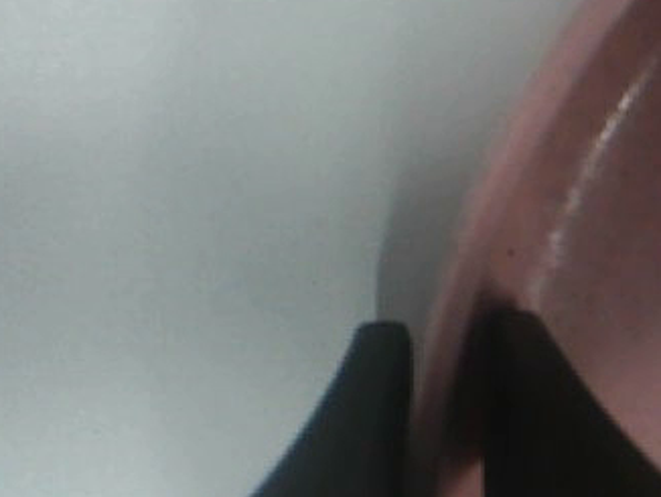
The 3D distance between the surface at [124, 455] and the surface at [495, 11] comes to 72 mm.
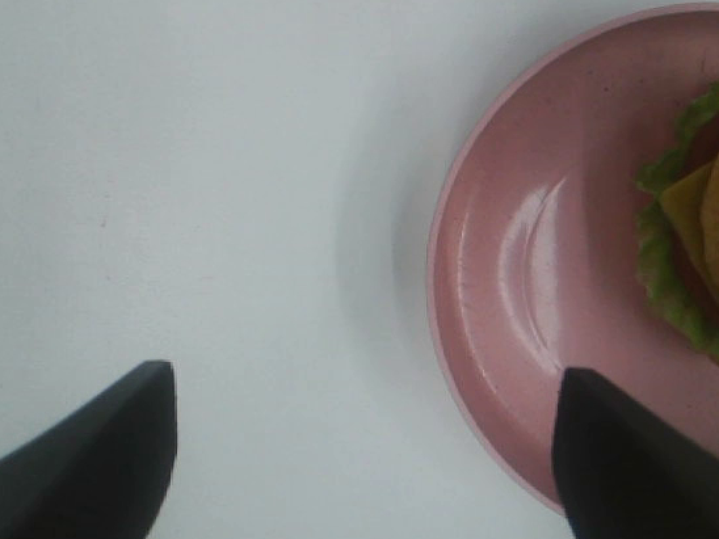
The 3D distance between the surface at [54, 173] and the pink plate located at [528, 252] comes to 189 mm.
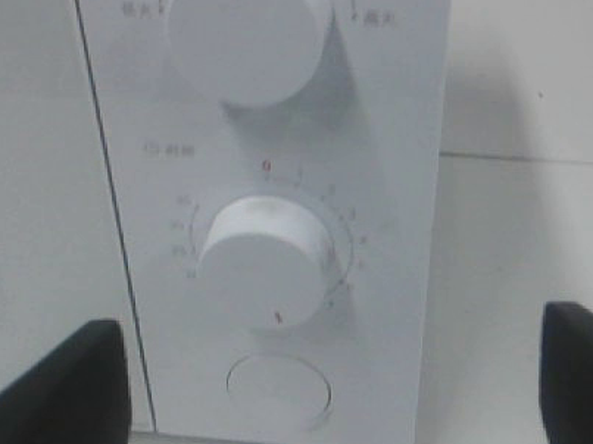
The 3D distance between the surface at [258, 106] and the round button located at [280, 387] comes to 113 mm.
